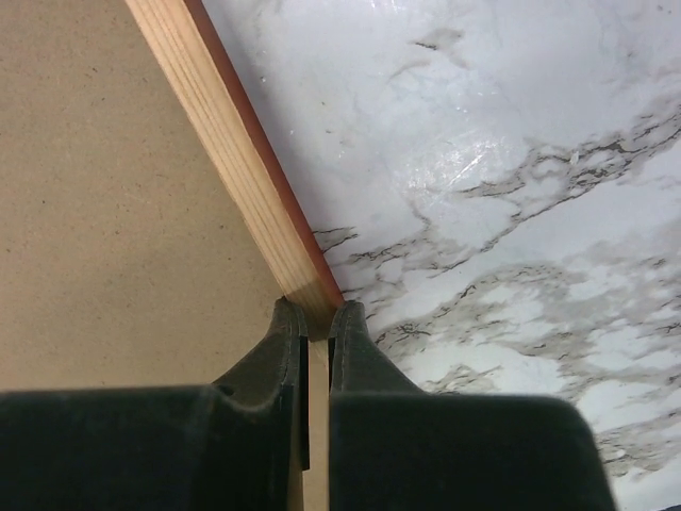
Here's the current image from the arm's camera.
pixel x=298, y=388 z distance from camera ... 0.075 m.
farther of pixel x=189, y=82 and pixel x=144, y=326 ... Pixel x=144, y=326.
nearest pick (pixel x=206, y=75, pixel x=121, y=344) ... Pixel x=206, y=75.
sensor-to-pixel x=576, y=265 distance ... 0.158 m.
true distance pixel x=189, y=82 to pixel x=206, y=75 ... 0.005 m.
camera-to-pixel x=469, y=287 distance ... 0.162 m.
pixel x=121, y=344 distance from pixel x=144, y=326 ... 0.014 m.
